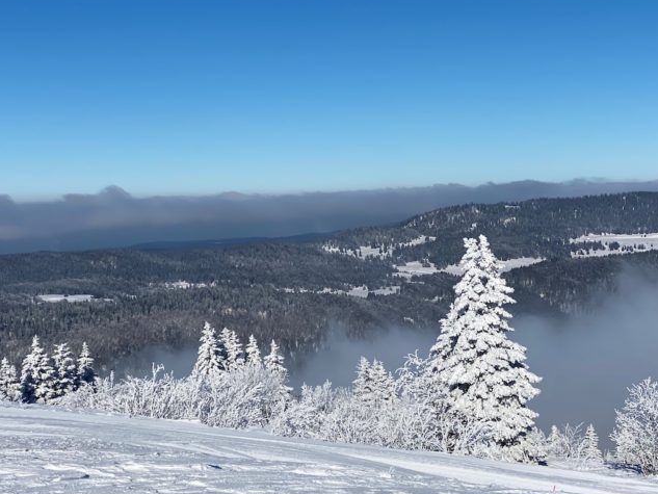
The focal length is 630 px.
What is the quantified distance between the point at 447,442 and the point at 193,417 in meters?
9.81

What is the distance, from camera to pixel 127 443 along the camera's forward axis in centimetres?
1027

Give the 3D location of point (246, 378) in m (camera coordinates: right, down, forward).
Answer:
(-4.65, 7.48, 35.48)

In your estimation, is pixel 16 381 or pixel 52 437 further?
pixel 16 381

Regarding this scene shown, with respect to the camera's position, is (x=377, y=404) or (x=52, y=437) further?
(x=377, y=404)

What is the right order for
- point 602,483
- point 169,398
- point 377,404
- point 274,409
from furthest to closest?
point 377,404 → point 274,409 → point 169,398 → point 602,483

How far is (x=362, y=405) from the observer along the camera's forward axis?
39665mm

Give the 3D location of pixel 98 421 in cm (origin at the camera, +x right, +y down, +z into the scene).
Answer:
(-488, 371, 1329)

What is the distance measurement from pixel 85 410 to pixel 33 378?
125ft

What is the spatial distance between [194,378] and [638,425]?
66.1 ft

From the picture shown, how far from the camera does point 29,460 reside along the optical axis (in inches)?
330

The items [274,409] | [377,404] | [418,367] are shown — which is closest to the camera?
[274,409]

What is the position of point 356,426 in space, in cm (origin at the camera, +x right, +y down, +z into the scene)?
(98, 647, 2222)

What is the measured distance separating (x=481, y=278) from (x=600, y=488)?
16553 mm

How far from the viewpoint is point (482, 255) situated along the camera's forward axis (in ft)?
85.4

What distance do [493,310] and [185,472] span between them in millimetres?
19522

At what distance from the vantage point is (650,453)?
2728cm

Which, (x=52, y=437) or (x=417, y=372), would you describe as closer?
(x=52, y=437)

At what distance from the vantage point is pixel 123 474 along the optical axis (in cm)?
785

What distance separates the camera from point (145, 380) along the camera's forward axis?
21.3 meters

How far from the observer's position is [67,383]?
171 feet

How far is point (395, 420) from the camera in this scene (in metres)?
23.4

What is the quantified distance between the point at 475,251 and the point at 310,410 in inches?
394
